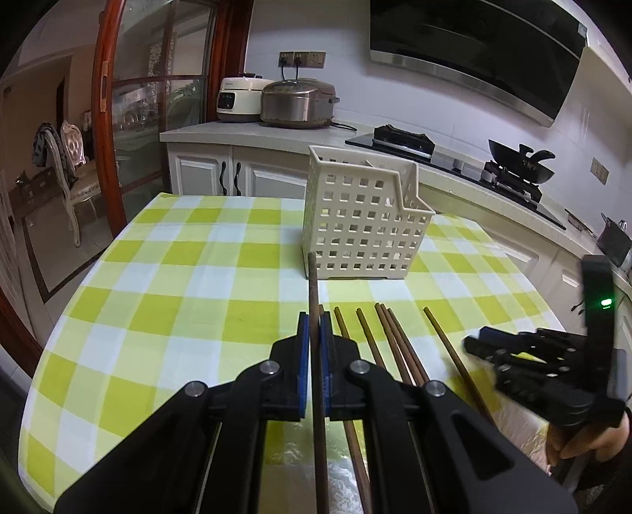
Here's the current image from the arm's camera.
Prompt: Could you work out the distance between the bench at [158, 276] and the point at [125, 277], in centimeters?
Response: The segment joining the bench at [158, 276] and the point at [125, 277] has a length of 5.6 centimeters.

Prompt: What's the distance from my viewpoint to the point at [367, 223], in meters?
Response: Along the camera's viewing axis, the point at [367, 223] is 0.261 meters out.

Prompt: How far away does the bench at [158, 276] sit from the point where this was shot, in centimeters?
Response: In this image, the depth of the bench at [158, 276] is roughly 26.9 centimeters.

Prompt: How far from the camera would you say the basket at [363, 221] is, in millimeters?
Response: The range from the camera to the basket at [363, 221] is 259 millimeters.

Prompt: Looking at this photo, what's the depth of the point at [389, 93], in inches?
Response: Seen from the camera, the point at [389, 93] lies at a depth of 35.7 inches.

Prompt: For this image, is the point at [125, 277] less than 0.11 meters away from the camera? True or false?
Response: false

